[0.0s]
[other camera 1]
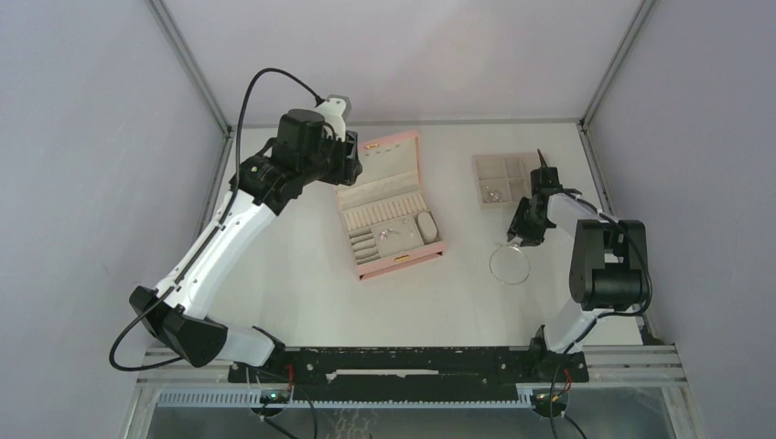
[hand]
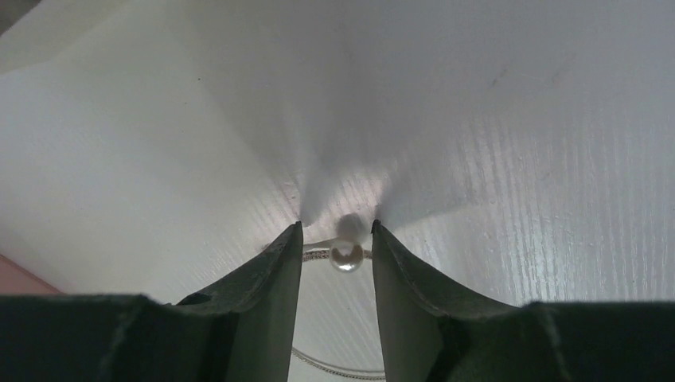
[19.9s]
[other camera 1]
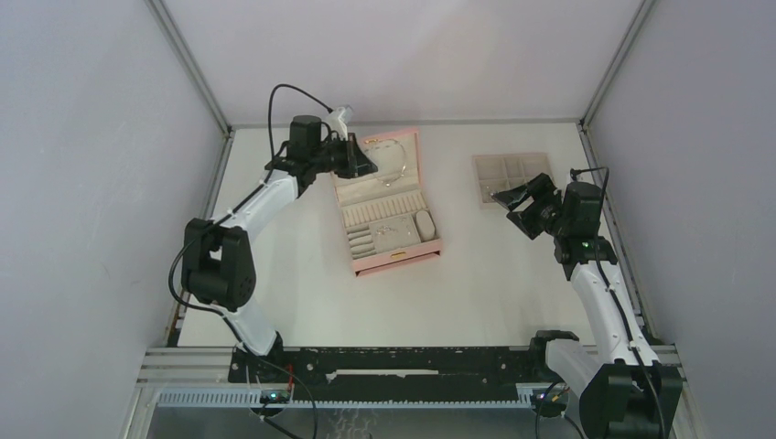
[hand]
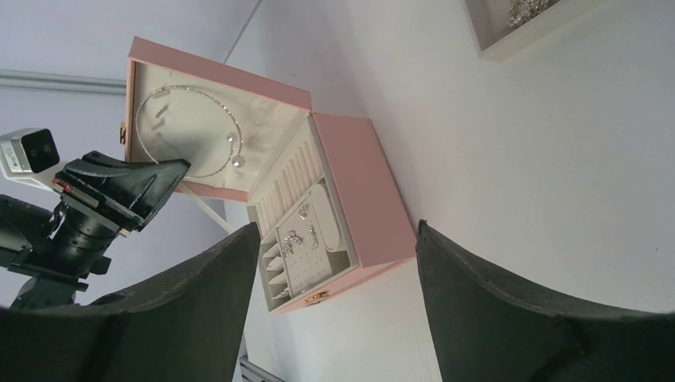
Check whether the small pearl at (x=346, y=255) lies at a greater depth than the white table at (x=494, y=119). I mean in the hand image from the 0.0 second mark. yes
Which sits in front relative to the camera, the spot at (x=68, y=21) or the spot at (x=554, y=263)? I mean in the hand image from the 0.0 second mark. the spot at (x=68, y=21)
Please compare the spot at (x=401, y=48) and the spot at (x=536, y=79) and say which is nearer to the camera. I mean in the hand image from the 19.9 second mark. the spot at (x=536, y=79)
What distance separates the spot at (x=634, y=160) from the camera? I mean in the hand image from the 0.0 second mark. 11 centimetres
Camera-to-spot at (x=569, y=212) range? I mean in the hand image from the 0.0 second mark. 13 centimetres
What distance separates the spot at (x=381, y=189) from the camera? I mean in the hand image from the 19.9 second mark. 36 centimetres
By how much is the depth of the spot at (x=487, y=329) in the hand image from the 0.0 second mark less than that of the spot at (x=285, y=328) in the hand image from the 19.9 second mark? 60 centimetres
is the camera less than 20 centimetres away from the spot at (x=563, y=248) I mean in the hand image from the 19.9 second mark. no
